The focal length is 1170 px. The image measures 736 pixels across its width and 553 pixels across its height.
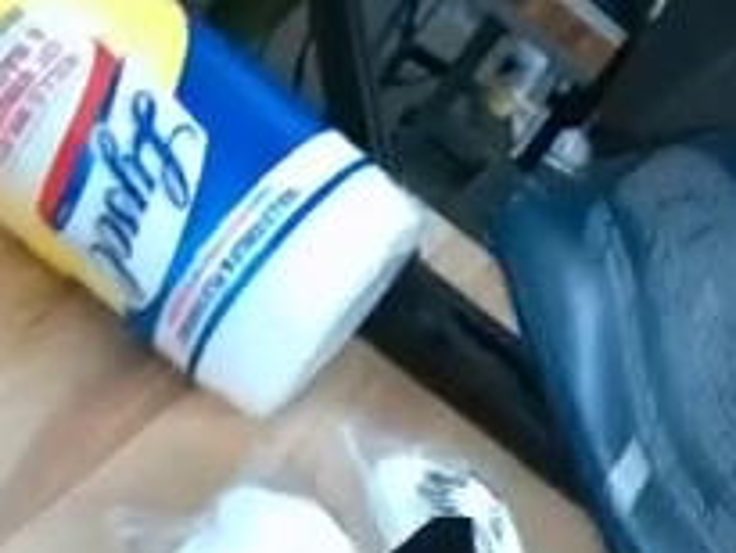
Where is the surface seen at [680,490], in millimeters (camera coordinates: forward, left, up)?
(93, -26, -17)

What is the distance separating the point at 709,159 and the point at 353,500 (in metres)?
0.308

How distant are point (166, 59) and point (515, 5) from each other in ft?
3.607

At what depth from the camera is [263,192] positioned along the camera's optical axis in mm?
420

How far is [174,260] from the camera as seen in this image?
42.1 centimetres

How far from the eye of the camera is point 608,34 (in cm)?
143.8

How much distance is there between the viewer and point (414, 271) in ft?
1.962

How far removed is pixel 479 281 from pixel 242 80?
0.810ft

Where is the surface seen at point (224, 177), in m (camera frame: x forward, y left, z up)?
(0.419, 0.047, 0.033)

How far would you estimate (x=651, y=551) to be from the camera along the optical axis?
8.8cm

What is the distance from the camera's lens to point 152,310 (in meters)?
0.433

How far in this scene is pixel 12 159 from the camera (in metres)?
0.432

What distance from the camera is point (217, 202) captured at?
41.8cm

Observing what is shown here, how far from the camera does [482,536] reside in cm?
41.8

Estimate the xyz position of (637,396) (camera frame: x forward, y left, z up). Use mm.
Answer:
(94, -22, -10)

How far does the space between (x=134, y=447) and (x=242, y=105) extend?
126 mm
